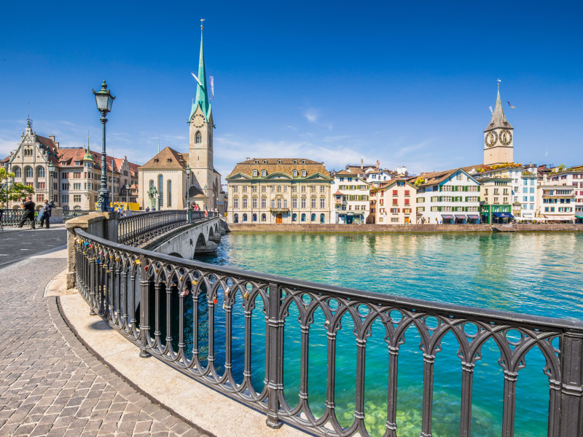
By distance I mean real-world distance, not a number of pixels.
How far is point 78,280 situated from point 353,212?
66.8 m

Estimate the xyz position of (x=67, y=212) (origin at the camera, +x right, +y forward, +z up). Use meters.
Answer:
(-22.26, 34.34, 0.62)

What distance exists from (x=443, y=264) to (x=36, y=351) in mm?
28614

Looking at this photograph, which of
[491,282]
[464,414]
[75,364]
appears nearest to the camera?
[464,414]

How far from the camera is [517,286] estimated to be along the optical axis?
2047cm

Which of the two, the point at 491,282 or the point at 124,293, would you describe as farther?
the point at 491,282

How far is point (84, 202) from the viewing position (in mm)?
76438

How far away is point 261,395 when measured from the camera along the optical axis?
282 centimetres

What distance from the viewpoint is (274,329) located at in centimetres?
266

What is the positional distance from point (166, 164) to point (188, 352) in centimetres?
6883

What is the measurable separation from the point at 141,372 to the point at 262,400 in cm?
133

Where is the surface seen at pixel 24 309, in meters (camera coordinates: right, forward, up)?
(-4.41, 5.71, -1.50)

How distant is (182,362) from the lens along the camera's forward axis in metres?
3.47

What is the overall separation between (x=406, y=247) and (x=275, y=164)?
40.7 meters

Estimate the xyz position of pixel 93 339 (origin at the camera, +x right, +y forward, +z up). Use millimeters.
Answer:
(-2388, 4172, -1464)

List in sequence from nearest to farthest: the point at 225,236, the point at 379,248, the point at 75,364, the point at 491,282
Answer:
the point at 75,364
the point at 491,282
the point at 379,248
the point at 225,236

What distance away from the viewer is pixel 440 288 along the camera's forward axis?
1969 centimetres

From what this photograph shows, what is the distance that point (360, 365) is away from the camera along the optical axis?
231 cm

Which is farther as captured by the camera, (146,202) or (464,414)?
(146,202)

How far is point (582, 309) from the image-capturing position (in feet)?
51.8

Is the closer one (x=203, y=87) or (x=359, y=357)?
(x=359, y=357)

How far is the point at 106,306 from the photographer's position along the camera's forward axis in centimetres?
497

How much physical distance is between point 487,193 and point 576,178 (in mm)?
23065
